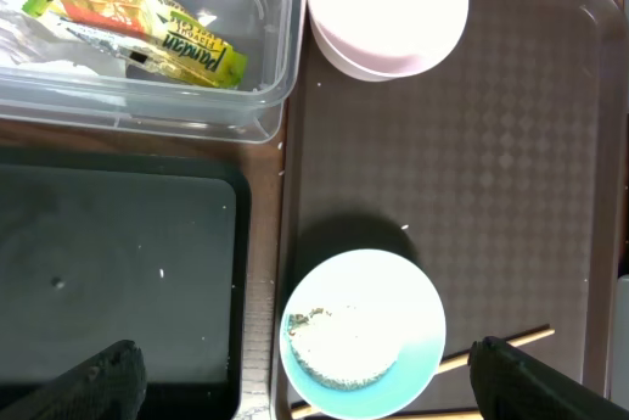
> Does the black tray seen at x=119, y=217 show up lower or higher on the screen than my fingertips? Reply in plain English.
In the frame, the black tray seen at x=119, y=217 appears higher than the fingertips.
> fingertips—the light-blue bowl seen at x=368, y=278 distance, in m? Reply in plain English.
0.218 m, roughly.
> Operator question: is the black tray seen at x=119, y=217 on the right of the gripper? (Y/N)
N
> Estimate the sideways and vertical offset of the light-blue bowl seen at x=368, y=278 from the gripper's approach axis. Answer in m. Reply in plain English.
It's 0.049 m to the right and 0.104 m down in the gripper's frame.
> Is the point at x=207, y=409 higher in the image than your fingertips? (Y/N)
N.
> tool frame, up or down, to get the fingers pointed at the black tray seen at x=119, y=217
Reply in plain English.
For pointing at the black tray seen at x=119, y=217, the required vertical shift in gripper coordinates is down.
